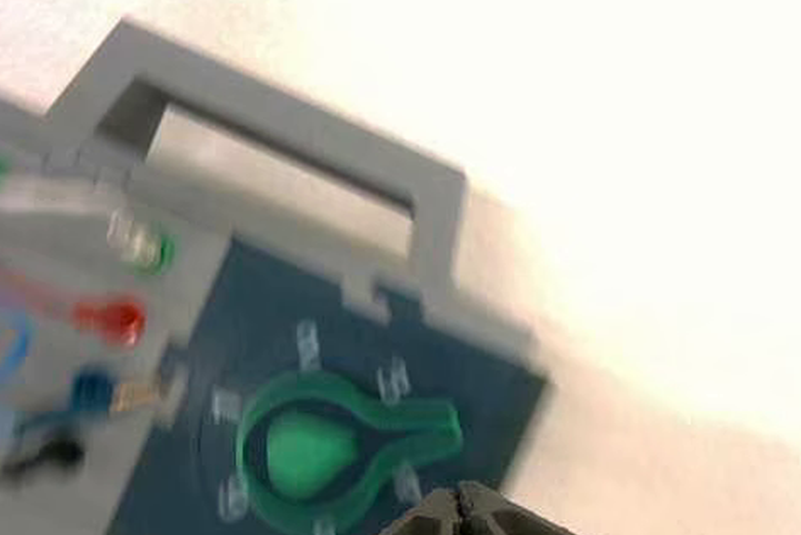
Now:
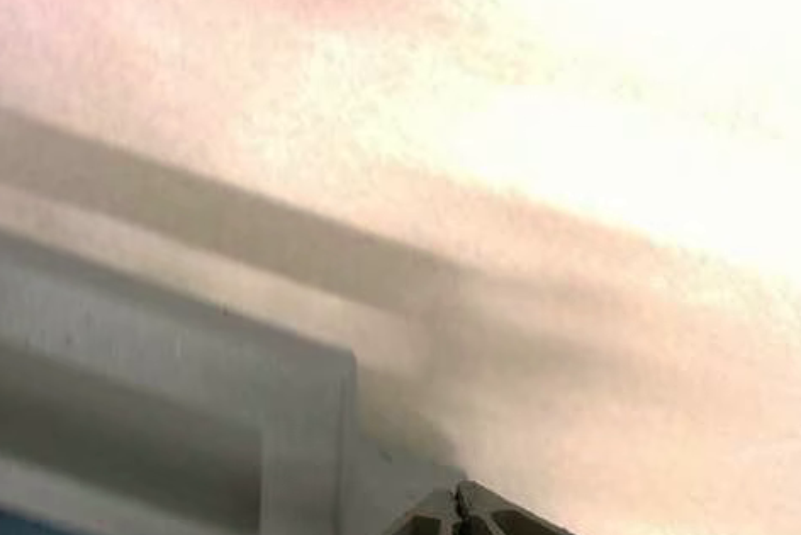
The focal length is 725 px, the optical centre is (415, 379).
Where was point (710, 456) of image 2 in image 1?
[657, 345]
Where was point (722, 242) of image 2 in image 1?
[660, 199]
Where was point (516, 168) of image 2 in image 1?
[531, 145]
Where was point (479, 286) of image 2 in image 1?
[505, 217]
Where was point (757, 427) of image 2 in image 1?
[688, 326]
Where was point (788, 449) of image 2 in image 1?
[709, 344]
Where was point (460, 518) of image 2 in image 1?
on the gripper
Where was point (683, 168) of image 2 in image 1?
[634, 152]
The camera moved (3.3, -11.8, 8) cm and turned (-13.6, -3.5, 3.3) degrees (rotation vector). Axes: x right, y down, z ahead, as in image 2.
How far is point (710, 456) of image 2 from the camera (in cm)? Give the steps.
In image 1: (657, 345)
Lens distortion: small
With the camera's turn undone = (657, 345) rotated by (13.6, 3.5, -3.3) degrees = (712, 148)
Disparity in y = 148 - 456 = -308 px
Pixels from centre = 148 - 379 = -231 px
Depth = (focal length * move down - pixels from centre * move ahead) / disparity = (725 * (-11.8) - (-231) * 8) / (-308) = (-8555 - (-1848)) / (-308) = -6707 / (-308) = 21.8 cm
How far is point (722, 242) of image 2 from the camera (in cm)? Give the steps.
In image 1: (660, 199)
Lens distortion: small
With the camera's turn undone = (660, 199) rotated by (13.6, 3.5, -3.3) degrees = (720, -24)
Disparity in y = -24 - 242 = -266 px
Pixels from centre = -24 - 379 = -403 px
Depth = (focal length * move down - pixels from centre * move ahead) / disparity = (725 * (-11.8) - (-403) * 8) / (-266) = (-8555 - (-3224)) / (-266) = -5331 / (-266) = 20.0 cm
